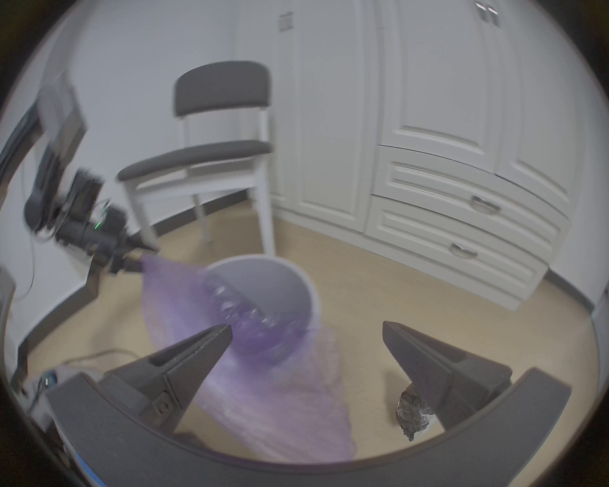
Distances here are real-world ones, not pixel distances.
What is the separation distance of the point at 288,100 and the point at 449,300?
106.1 centimetres

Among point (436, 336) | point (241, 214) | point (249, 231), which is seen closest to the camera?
point (436, 336)

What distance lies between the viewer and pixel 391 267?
0.638m

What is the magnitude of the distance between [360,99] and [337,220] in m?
0.504

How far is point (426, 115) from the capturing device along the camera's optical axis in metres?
0.350

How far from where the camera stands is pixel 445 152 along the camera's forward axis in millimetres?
369

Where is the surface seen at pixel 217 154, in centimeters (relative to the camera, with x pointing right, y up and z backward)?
(-16.3, 16.8, -26.5)

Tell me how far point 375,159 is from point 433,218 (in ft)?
0.972

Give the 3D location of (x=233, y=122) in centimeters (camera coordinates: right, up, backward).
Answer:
(-45.2, 77.7, -85.7)

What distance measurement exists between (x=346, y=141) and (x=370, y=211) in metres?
0.290

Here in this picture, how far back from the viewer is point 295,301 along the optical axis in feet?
0.931

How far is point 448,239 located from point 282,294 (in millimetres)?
600

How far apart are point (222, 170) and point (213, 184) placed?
36 mm

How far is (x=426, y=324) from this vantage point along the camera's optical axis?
0.412 meters

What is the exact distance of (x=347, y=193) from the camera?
65.5 cm

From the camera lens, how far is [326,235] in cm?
84.3

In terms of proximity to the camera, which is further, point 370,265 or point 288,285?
point 370,265

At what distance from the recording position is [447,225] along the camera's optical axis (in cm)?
46.2

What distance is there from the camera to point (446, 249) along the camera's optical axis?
49.6 cm

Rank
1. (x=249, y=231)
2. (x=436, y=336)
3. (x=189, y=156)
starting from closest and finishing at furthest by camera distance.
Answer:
(x=189, y=156) → (x=436, y=336) → (x=249, y=231)

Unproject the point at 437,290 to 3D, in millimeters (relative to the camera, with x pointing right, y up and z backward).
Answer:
(518, -181, -519)

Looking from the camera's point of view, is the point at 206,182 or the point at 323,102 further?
the point at 323,102

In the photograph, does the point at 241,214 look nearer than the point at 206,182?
No
